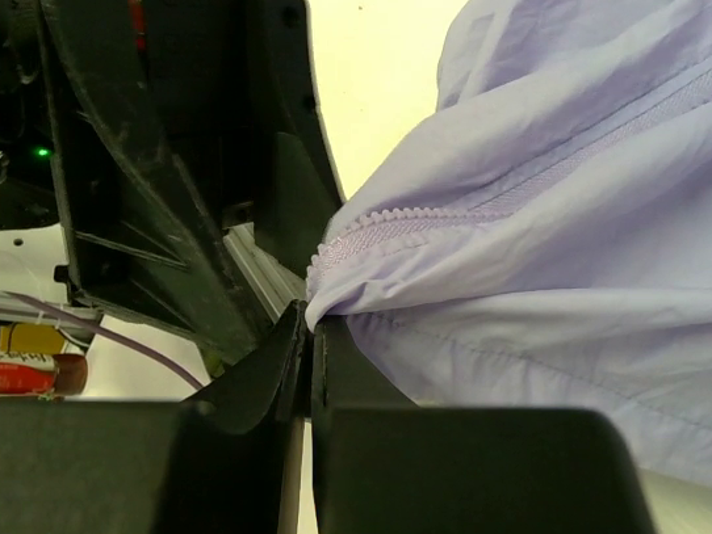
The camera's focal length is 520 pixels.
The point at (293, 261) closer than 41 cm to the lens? Yes.
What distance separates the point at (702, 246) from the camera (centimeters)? ~20.3 cm.
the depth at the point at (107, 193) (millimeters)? ~165 mm.
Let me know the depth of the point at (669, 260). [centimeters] ~20.6 cm.
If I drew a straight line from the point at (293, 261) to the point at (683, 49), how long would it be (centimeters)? ~17.3 cm.
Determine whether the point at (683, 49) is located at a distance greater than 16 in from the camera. No.
